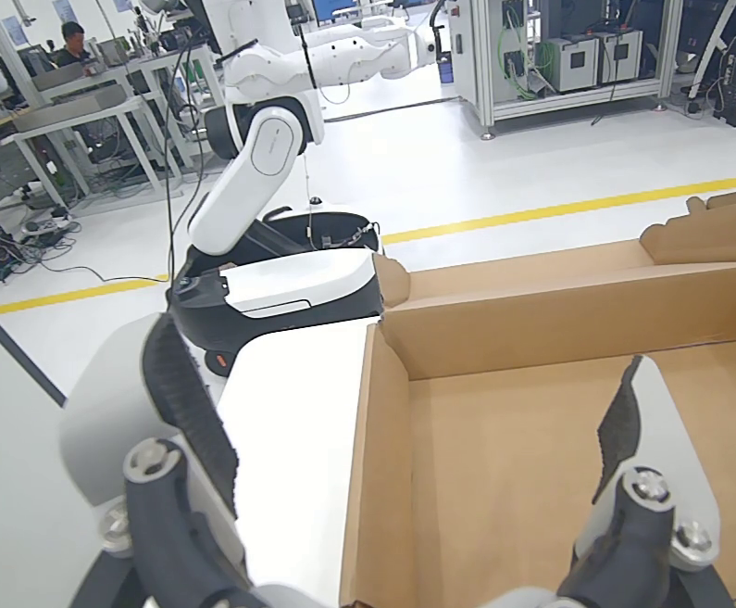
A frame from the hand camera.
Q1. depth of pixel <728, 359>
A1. Along the camera's viewing axis, pixel <728, 359> is 12.5 in out.

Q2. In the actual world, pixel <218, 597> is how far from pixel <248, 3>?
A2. In the real scene, pixel <218, 597> and pixel <248, 3> are separated by 46.9 in, point to point.

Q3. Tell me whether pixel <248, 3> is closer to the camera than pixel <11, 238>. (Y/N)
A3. Y.

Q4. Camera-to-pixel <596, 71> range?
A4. The z-distance from the camera to pixel <596, 71> is 107.6 in.

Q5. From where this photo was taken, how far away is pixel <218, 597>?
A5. From the lens, pixel <218, 597> is about 2.5 in away.

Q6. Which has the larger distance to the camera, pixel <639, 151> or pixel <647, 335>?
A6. Of pixel <639, 151> and pixel <647, 335>, the one sitting further away is pixel <639, 151>.

